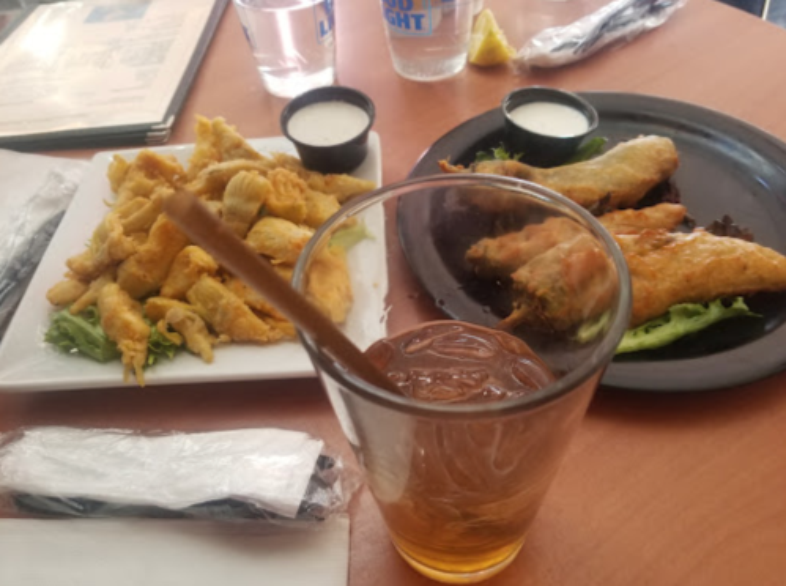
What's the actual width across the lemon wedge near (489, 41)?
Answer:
About 0.027 m.
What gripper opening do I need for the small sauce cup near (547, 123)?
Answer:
About 0.059 m.
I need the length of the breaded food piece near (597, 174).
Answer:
About 0.140 m.
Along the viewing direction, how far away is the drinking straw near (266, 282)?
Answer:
About 0.349 m.
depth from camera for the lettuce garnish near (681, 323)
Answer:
About 0.508 m.
